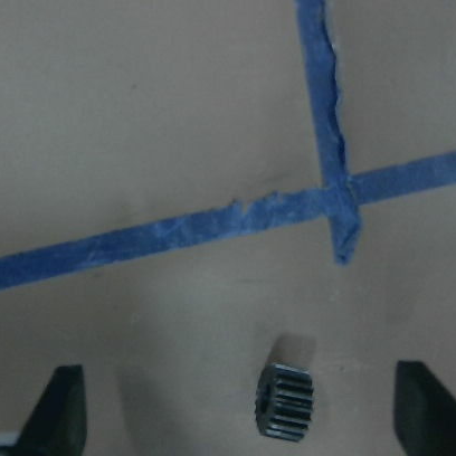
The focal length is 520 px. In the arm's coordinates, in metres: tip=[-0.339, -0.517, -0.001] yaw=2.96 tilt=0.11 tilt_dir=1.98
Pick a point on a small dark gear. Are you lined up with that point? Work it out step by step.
Small dark gear: pixel (285, 401)
Going straight down, the gripper lands at: (233, 361)
Offset right in the picture: about 0.016 m
Offset up in the picture: about -0.008 m
Picture right, in the arm's axes = (cos(yaw), sin(yaw)) = (cos(2.96), sin(2.96)) = (-0.984, 0.181)
Picture up, in the arm's axes = (-sin(yaw), cos(yaw)) = (-0.181, -0.984)
Move = offset right * picture right + offset up * picture up = 0.016 * (-0.984, 0.181) + (-0.008) * (-0.181, -0.984) = (-0.014, 0.011) m
Goal = tip + move = (-0.339, -0.517) + (-0.014, 0.011) = (-0.353, -0.506) m
Length of the move = sqrt((-0.014)^2 + 0.011^2) = 0.018 m
Lined up (within 0.02 m)? 0.018 < 0.02, so yes
